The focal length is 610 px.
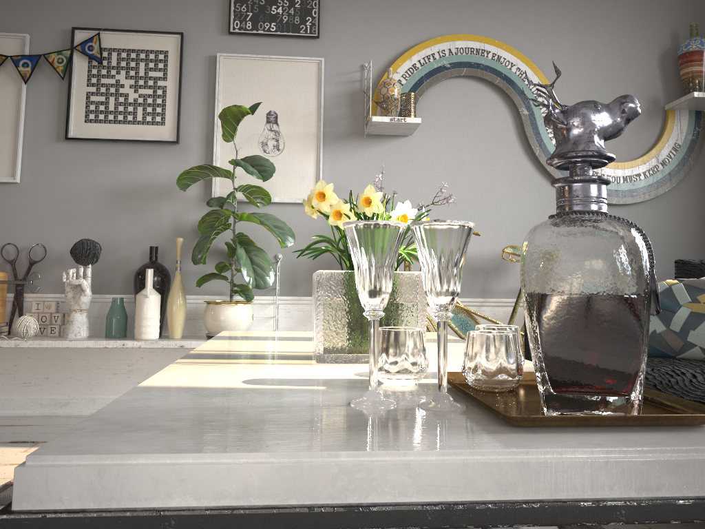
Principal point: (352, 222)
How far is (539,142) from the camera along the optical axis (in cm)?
339

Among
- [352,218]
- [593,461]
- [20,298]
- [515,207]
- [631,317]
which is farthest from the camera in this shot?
[515,207]

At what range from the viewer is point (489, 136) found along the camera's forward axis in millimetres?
3410

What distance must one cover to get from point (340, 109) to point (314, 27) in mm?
479

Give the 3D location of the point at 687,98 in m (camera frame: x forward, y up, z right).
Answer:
(3.31, 0.67, 1.82)

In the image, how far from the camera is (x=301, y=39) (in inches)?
132

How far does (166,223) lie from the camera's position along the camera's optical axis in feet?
10.5

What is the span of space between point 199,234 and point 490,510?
2.84 metres

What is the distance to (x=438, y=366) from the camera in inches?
29.5

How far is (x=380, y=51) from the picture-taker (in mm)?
3399

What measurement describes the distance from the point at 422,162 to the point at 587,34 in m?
1.25

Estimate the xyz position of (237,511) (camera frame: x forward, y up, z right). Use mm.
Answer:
(510, -241, -96)

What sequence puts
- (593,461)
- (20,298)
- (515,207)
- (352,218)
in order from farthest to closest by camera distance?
(515,207), (20,298), (352,218), (593,461)

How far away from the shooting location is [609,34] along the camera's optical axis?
3.54 meters

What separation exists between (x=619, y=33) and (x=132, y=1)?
2761 mm

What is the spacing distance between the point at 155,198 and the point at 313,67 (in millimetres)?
1102

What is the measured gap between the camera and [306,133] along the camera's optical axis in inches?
130

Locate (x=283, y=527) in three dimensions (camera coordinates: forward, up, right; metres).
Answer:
(0.51, -0.26, -0.06)

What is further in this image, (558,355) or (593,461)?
(558,355)

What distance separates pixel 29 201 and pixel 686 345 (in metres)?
3.05

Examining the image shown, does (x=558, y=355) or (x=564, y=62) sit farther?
(x=564, y=62)

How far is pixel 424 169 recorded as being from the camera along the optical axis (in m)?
3.35

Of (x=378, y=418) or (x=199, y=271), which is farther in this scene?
(x=199, y=271)
